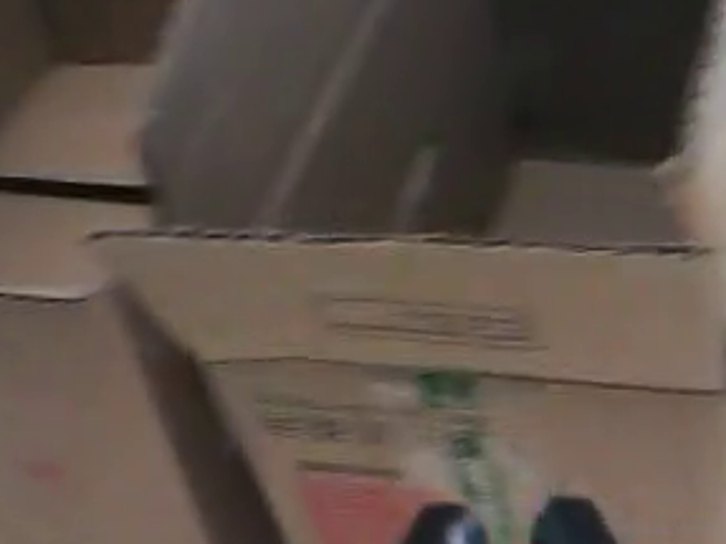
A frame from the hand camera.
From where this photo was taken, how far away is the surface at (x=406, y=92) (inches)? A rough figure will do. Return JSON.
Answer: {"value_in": 17}
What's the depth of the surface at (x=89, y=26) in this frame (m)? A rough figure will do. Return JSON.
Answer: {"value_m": 0.67}
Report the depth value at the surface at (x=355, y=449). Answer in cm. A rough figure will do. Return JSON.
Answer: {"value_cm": 32}
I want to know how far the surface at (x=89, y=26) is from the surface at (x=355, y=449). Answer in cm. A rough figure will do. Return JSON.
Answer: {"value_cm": 41}
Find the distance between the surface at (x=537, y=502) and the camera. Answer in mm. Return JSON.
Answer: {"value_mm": 323}
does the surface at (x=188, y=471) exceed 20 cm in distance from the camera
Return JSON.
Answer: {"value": true}
